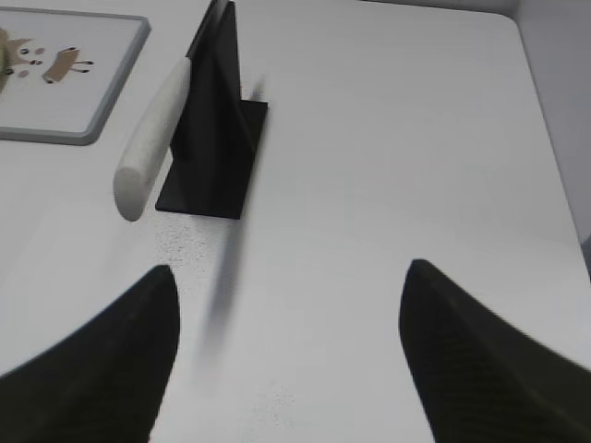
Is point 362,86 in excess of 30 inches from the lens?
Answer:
No.
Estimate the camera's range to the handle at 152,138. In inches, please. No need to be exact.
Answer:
10
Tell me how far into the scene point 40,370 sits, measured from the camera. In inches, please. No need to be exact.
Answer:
3
